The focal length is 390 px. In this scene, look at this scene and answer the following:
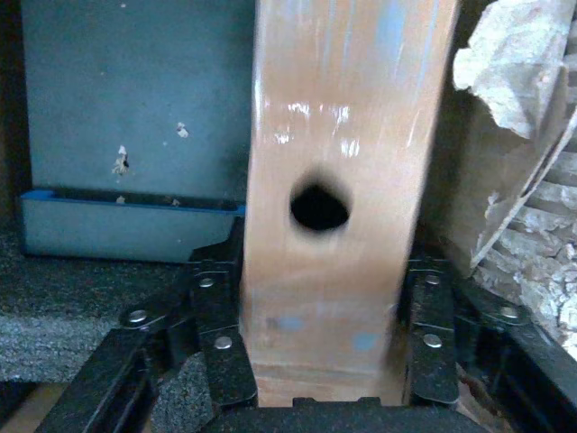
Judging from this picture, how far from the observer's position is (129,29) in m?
0.26

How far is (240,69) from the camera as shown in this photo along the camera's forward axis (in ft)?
0.90

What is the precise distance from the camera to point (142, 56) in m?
0.27

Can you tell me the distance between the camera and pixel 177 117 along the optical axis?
28.0 cm

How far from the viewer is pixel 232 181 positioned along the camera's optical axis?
29.4 cm

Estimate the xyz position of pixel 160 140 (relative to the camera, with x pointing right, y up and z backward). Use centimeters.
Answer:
(-9.2, 5.5, -28.3)

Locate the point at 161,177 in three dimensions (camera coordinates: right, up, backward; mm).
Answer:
(-93, 29, -289)

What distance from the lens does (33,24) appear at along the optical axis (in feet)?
0.84

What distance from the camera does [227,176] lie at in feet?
0.96

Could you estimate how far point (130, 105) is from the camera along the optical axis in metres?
0.28

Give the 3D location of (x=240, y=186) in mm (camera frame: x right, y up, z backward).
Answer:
(-36, 23, -295)

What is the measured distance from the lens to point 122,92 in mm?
272

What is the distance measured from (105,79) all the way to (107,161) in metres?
0.06

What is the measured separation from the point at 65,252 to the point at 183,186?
0.09 meters

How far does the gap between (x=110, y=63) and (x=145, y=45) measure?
27 millimetres
